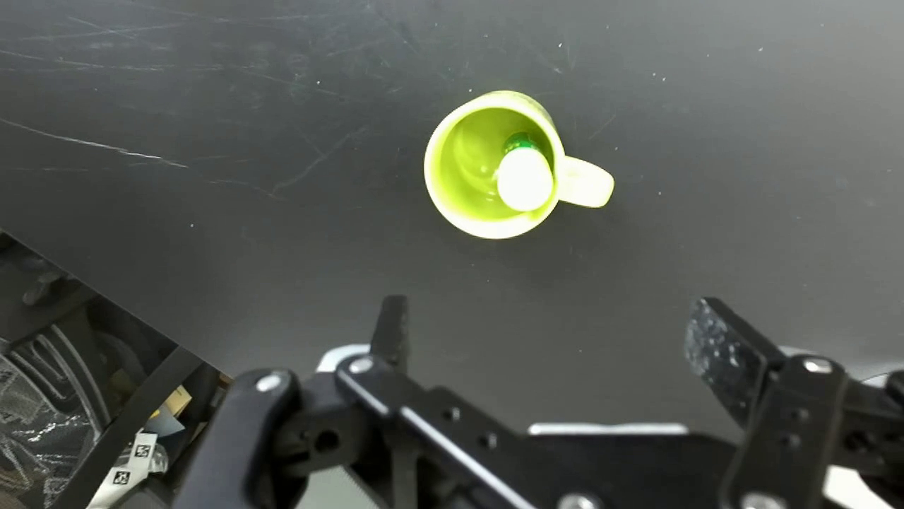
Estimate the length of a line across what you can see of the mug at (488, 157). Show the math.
Actual size ≈ 8.6 cm
Edge pixels: (447, 116), (547, 216)
Size in the image = √((547 - 447)² + (216 - 116)²) = 141 px
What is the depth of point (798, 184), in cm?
38.6
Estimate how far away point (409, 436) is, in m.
0.090
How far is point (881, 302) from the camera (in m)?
0.409
